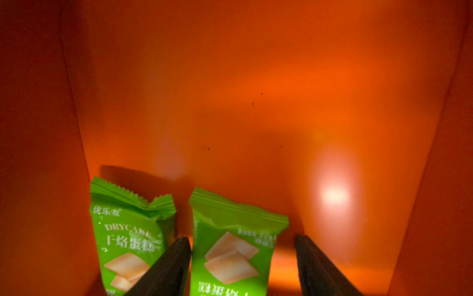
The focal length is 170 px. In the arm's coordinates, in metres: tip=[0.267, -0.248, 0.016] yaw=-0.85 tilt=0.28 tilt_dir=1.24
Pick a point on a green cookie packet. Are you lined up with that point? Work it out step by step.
Green cookie packet: pixel (237, 229)
Spot straight below the gripper: (239, 243)
Gap right in the picture ≈ 0.000 m
Gap up in the picture ≈ 0.016 m
Picture right, in the arm's axes = (cos(yaw), sin(yaw)) = (cos(-0.85), sin(-0.85)) = (0.660, -0.751)
Picture up, in the arm's axes = (-sin(yaw), cos(yaw)) = (0.751, 0.660)
Move = gap right × picture right + gap up × picture up = 0.000 × (0.660, -0.751) + 0.016 × (0.751, 0.660) = (0.012, 0.011) m
New position = tip + move = (0.267, -0.248) + (0.012, 0.011) = (0.279, -0.237) m
Distance to move = √(0.012² + 0.011²) = 0.016 m
Lined up (within 0.02 m)? 0.016 < 0.02, so yes
